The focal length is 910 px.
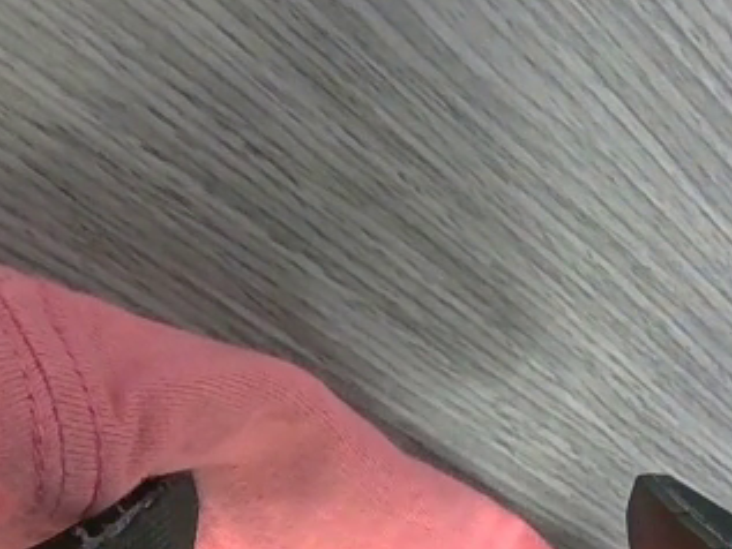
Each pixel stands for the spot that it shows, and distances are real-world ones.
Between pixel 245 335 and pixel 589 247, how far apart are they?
64mm

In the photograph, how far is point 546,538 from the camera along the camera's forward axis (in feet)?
0.603

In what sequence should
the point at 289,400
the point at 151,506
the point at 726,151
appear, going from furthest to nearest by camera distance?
the point at 726,151, the point at 289,400, the point at 151,506

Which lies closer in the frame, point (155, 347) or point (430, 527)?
point (155, 347)

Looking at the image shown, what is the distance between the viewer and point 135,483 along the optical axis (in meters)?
0.136

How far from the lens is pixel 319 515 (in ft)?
0.520

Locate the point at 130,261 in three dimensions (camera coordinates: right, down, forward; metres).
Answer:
(-0.035, -0.002, 0.138)

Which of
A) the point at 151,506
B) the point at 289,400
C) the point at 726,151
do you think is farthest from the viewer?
the point at 726,151

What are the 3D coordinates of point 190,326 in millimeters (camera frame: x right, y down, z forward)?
(-27, 8, 145)

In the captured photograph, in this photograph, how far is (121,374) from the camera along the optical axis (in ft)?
0.437

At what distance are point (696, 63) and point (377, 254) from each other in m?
0.066

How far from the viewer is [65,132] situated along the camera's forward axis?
0.130 meters

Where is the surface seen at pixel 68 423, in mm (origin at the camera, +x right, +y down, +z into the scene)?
(-41, 21, 127)

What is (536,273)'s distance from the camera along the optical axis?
6.39 inches

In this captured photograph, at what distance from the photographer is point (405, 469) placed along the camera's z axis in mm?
162

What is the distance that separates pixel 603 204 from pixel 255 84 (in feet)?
0.215

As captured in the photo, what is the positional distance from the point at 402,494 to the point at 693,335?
0.068 meters

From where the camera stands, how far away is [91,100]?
13.0cm

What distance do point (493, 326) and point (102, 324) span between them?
6.7cm

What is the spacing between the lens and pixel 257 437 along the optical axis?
0.147 metres

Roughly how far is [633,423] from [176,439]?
0.309 ft

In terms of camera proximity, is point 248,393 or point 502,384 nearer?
point 248,393
